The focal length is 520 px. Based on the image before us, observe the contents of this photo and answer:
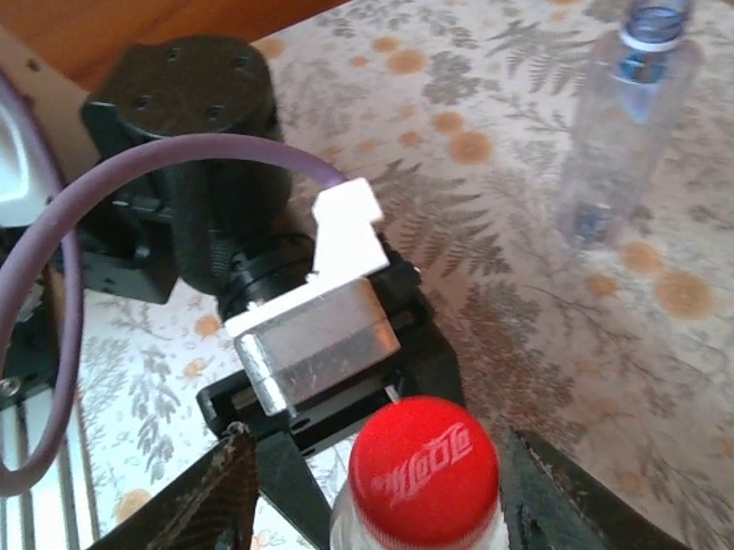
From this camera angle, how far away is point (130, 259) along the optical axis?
0.25 m

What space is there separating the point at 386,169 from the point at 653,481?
0.32 m

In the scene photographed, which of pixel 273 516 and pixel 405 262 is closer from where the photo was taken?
pixel 405 262

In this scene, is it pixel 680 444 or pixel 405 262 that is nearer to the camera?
pixel 405 262

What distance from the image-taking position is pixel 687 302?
362 mm

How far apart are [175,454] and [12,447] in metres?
0.13

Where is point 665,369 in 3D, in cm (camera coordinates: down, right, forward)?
(6.3, 19.9, 33.9)

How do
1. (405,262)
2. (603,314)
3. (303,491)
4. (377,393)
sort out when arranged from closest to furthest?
(405,262), (303,491), (377,393), (603,314)

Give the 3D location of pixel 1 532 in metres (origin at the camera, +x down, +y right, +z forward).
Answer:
(0.178, -0.253, 0.350)

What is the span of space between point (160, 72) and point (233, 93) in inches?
1.18

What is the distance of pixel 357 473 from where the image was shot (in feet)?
0.31

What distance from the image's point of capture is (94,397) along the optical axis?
15.71 inches

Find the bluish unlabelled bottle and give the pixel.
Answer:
(624, 122)

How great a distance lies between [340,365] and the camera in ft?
0.45

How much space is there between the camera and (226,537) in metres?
0.08

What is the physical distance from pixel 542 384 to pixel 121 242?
27.4 cm

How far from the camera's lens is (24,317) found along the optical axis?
1.417ft

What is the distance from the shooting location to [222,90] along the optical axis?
0.18 metres
